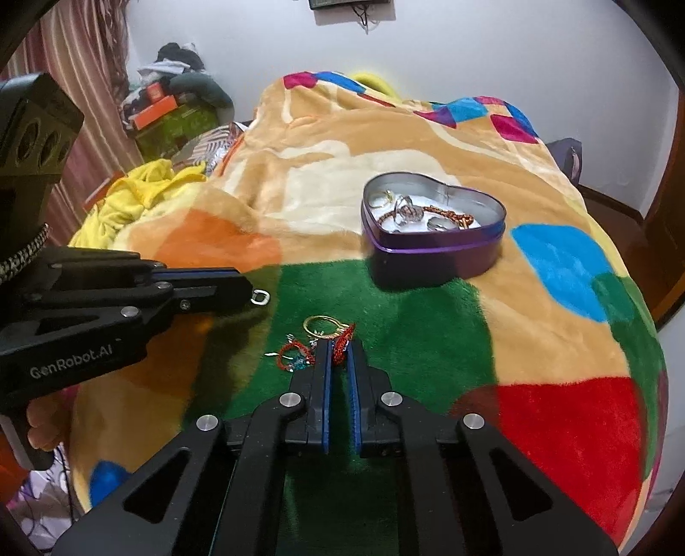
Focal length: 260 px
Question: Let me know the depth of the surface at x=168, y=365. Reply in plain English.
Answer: 11.6 centimeters from the camera.

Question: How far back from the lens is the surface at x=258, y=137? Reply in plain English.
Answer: Roughly 51.7 centimeters from the viewpoint.

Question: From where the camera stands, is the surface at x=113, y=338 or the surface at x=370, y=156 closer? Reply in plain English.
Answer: The surface at x=113, y=338 is nearer.

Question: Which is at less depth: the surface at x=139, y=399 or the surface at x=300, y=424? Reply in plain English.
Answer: The surface at x=300, y=424 is the nearer one.

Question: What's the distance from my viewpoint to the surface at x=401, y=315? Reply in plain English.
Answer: Maybe 13.6 centimeters.

